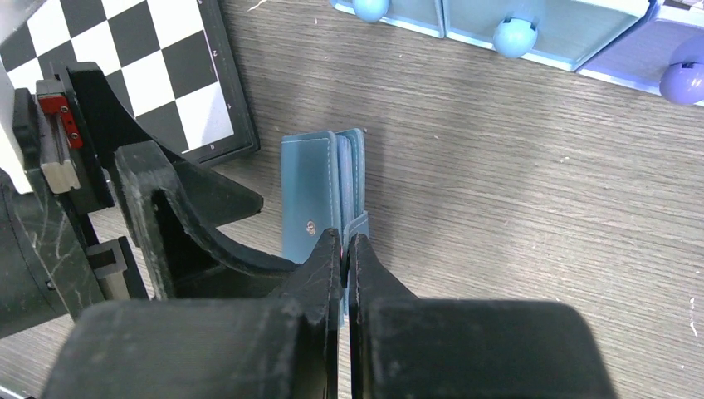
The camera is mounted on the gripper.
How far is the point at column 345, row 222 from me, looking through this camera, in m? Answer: 0.179 m
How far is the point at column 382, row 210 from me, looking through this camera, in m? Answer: 0.231 m
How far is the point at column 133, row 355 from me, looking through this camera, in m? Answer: 0.031 m
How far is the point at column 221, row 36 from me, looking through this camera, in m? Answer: 0.227 m
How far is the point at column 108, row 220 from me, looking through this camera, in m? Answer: 0.288 m
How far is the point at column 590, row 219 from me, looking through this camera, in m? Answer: 0.201 m
